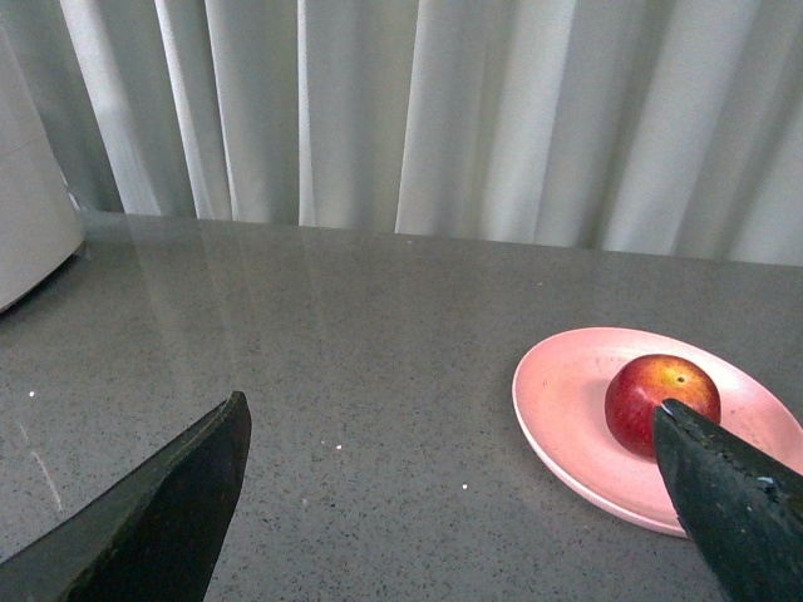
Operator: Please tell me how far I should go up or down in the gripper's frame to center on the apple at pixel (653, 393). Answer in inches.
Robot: down: 6.6 inches
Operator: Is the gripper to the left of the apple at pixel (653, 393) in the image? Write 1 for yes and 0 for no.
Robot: 1
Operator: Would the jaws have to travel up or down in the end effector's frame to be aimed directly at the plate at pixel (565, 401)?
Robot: down
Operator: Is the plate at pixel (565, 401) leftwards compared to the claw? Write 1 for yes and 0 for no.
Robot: 0
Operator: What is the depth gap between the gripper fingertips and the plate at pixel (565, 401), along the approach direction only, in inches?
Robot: 10.5 inches
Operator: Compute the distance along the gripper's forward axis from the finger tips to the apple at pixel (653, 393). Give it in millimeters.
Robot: 207 millimeters
